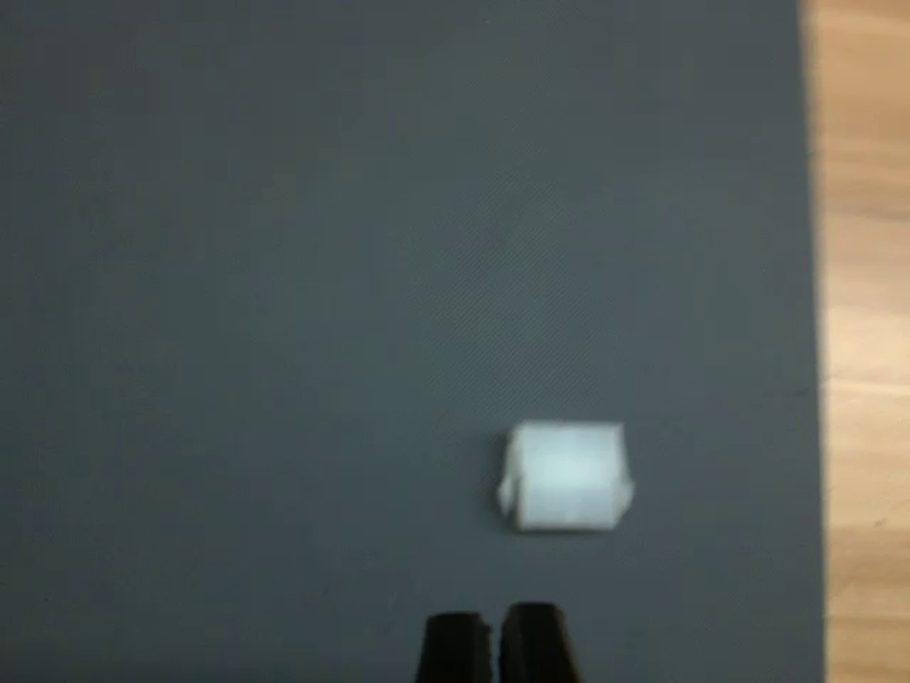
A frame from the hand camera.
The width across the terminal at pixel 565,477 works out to 3.2 centimeters.
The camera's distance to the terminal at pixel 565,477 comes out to 20.4 centimeters.
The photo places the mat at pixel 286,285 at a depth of 21.5 centimeters.
